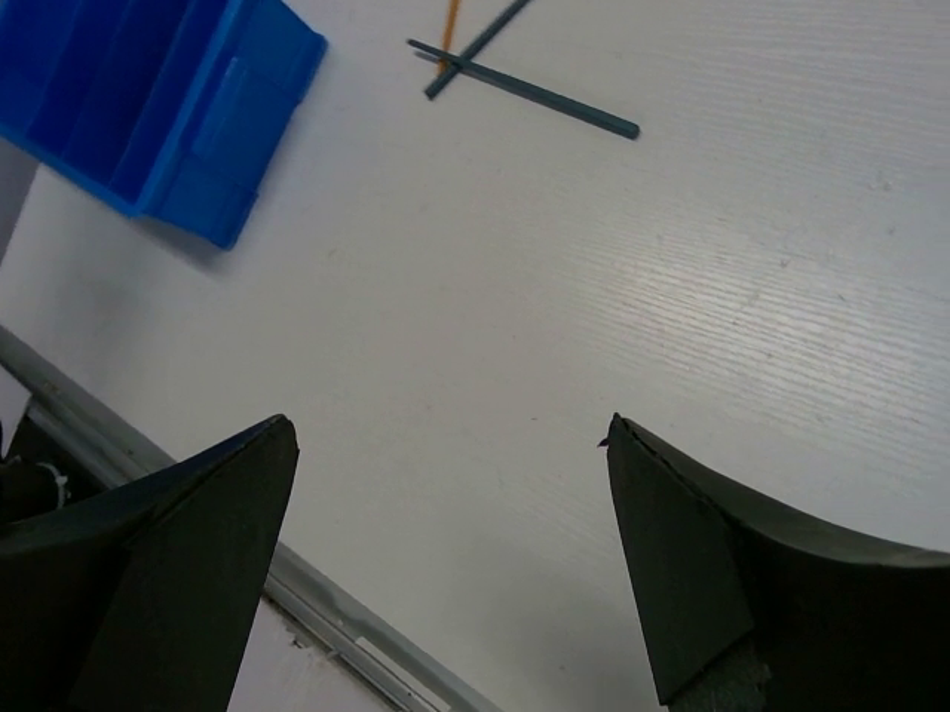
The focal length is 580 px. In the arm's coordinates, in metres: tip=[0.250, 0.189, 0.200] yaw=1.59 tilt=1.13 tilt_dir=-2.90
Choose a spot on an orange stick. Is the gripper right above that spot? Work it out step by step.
Orange stick: at (447, 36)
Where the gripper would land: (617, 456)
Offset right in the picture ≈ -0.105 m
Offset up in the picture ≈ 0.297 m
Picture right, in the arm's axes = (cos(yaw), sin(yaw)) = (cos(1.59), sin(1.59)) = (-0.019, 1.000)
Picture up, in the arm's axes = (-sin(yaw), cos(yaw)) = (-1.000, -0.019)
Move = offset right × picture right + offset up × picture up = -0.105 × (-0.019, 1.000) + 0.297 × (-1.000, -0.019) = (-0.295, -0.111) m
Target = tip + move = (0.250, 0.189) + (-0.295, -0.111) = (-0.045, 0.078) m
Distance to move = √((-0.295)² + (-0.111)²) = 0.315 m
Lined up (within 0.02 m)? 0.315 ≥ 0.02, so no
